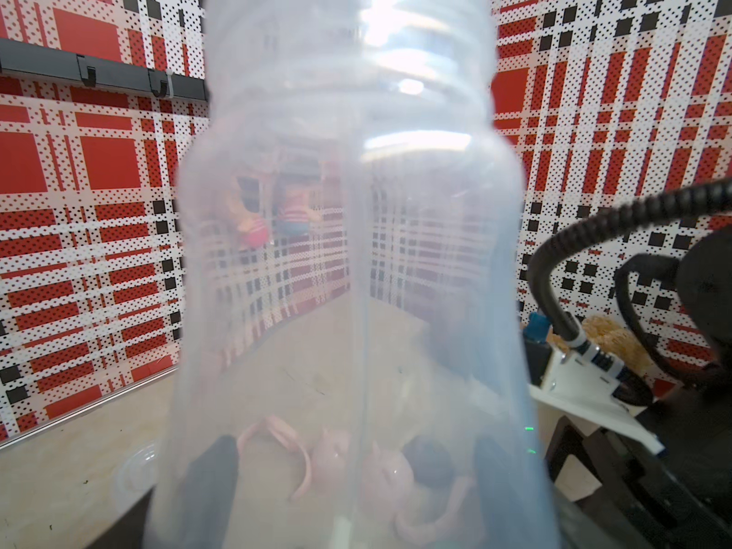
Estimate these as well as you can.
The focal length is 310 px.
- camera-to-spot at pixel [655, 502] distance: 14.5 cm
- the spot at pixel [66, 35]/the spot at pixel [650, 87] closer to camera: the spot at pixel [66, 35]
- the spot at pixel [590, 323] depth beyond the spot at pixel [37, 355]: 12.1 cm
